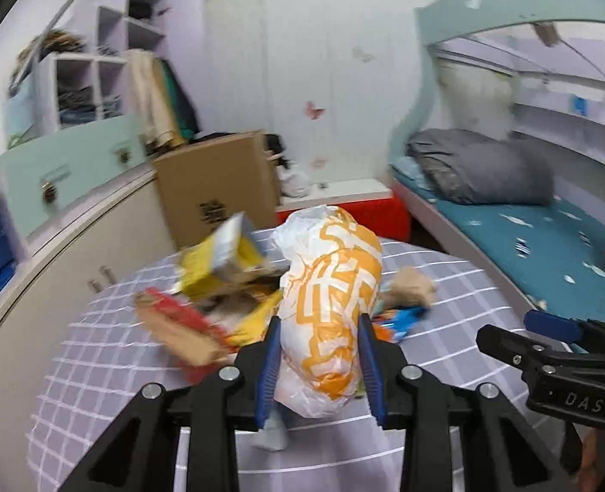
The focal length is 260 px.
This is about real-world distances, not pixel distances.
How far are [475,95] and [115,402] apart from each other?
230.2 centimetres

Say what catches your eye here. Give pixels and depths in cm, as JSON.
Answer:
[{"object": "yellow carton", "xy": [226, 261], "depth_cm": 22.1}]

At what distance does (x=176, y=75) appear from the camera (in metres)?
1.195

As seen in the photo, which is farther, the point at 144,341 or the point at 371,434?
the point at 144,341

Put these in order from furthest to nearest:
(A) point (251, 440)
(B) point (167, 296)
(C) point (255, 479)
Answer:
1. (B) point (167, 296)
2. (A) point (251, 440)
3. (C) point (255, 479)

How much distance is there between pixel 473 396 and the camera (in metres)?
0.058

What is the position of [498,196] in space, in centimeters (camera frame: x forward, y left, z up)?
(107.1, -101.4, 27.2)

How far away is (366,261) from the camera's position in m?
0.141

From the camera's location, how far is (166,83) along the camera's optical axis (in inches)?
38.62

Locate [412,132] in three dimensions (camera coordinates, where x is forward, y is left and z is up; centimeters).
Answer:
(155.9, -73.3, 78.2)

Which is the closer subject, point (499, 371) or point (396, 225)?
point (499, 371)

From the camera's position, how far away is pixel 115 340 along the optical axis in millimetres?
256

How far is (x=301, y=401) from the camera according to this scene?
0.332ft

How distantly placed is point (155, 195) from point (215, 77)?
91.4cm

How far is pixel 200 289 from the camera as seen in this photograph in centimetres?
24.7

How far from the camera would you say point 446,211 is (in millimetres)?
1102

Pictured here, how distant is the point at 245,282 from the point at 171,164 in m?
0.905

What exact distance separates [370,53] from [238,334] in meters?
1.782
